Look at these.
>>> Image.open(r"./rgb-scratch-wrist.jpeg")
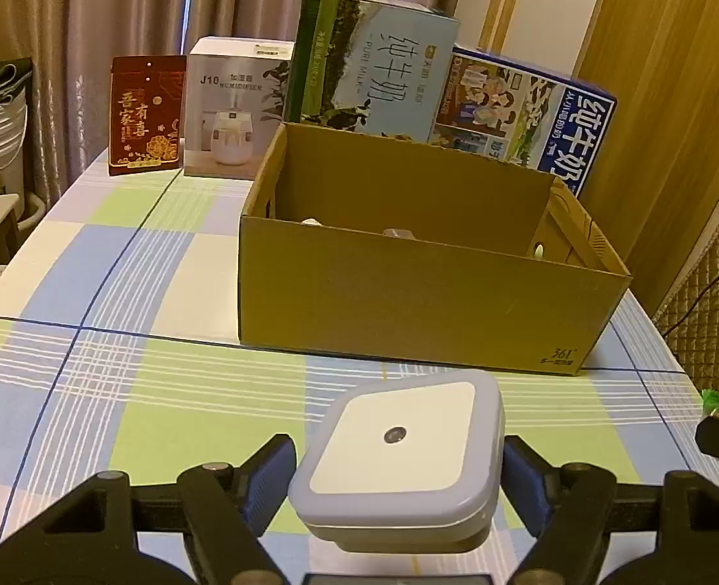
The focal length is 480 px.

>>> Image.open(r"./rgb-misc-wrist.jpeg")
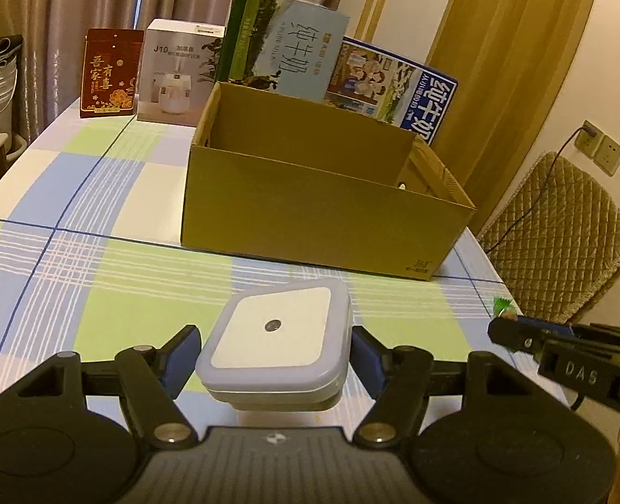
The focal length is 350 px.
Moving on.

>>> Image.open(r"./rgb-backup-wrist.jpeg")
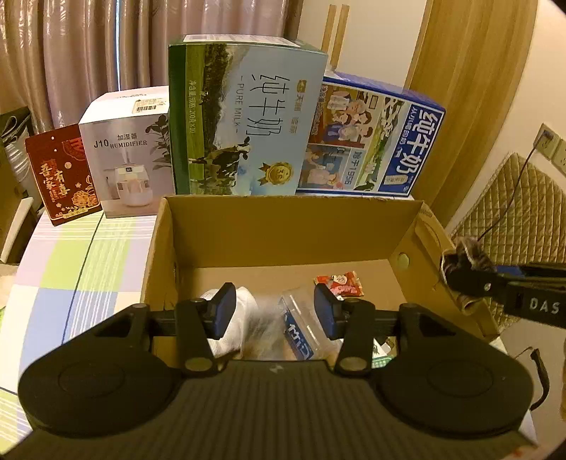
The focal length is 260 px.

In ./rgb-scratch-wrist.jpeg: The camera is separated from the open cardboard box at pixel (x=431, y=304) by 40 cm.
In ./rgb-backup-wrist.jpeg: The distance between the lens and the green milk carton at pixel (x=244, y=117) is 34 cm.
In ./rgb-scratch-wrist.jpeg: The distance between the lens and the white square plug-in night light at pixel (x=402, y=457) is 13 cm.
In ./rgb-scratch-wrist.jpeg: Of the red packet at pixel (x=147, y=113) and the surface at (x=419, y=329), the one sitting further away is the red packet at pixel (x=147, y=113).
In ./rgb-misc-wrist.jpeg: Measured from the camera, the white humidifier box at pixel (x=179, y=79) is 53 cm away.
